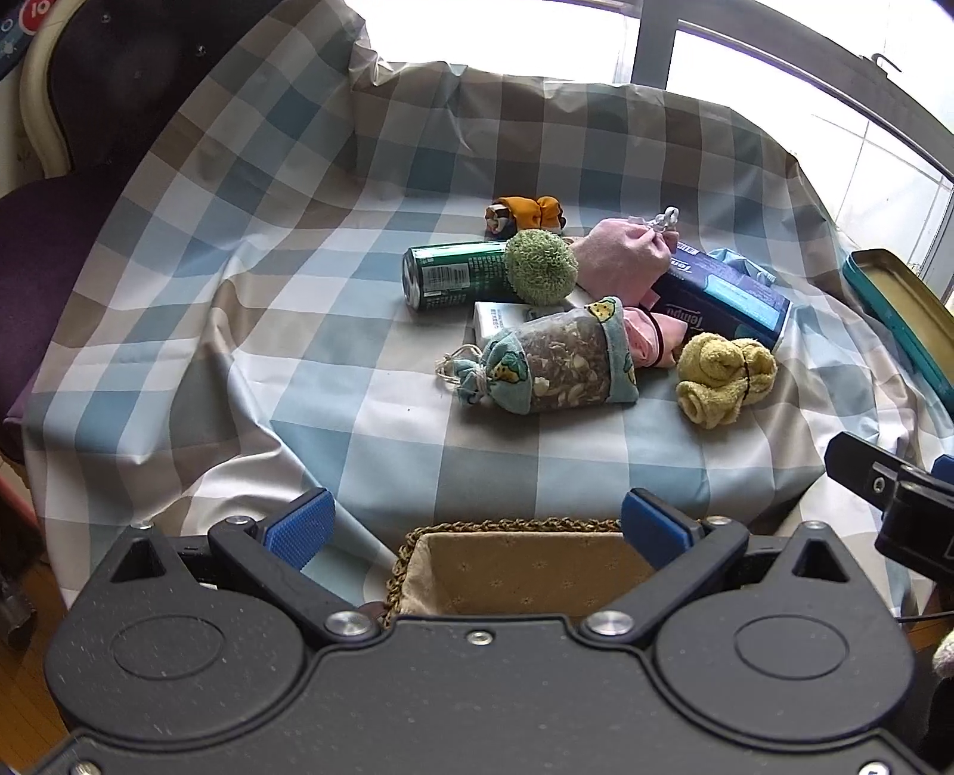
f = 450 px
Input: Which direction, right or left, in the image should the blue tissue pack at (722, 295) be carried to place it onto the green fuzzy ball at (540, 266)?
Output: left
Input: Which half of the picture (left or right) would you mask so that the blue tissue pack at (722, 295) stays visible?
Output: left
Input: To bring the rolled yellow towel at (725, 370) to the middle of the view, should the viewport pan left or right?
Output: right
